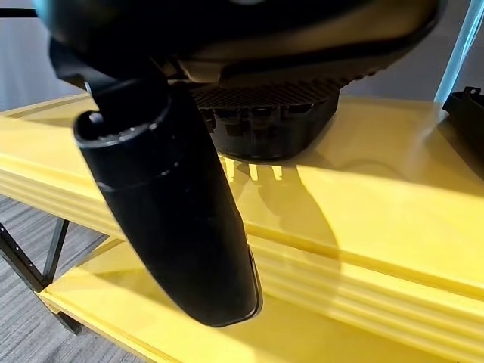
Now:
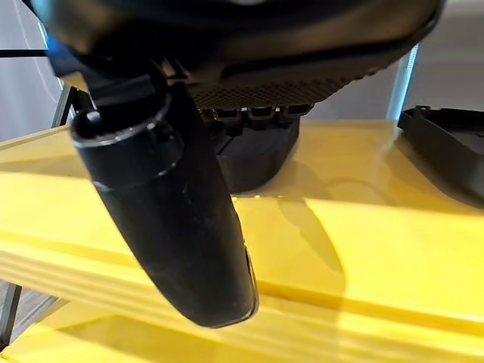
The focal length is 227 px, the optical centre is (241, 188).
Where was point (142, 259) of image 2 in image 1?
on the gripper
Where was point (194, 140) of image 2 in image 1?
on the gripper
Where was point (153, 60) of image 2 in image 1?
on the gripper
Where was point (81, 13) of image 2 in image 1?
on the gripper
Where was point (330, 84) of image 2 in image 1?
on the gripper
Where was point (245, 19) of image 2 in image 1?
on the gripper
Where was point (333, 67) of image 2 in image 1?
on the gripper
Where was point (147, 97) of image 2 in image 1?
on the gripper
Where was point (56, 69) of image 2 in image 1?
on the gripper
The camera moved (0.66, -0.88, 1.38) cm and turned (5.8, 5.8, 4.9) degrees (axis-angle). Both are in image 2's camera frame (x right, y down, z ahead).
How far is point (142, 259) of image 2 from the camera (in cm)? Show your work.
Match in image 1: it moves with the camera, so can't triangulate
Depth by eye ≈ 6.6 cm
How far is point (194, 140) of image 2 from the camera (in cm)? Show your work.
Match in image 1: it moves with the camera, so can't triangulate
Depth by eye ≈ 6.0 cm
